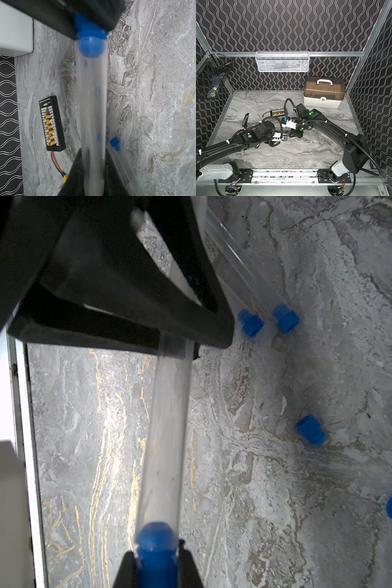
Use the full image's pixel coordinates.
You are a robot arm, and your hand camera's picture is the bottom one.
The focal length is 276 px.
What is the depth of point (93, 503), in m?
0.262
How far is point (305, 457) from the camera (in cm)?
22.6
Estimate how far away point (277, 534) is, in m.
0.224
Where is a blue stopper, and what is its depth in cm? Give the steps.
Location: (158, 575)
Edge pixels: (138, 565), (177, 565)
Apparent span = 177 − 138 = 39 px
Real span ≈ 1.2 cm
Distance = focal length × real span ÷ apparent span = 276 × 1.2 ÷ 39 = 8.5 cm
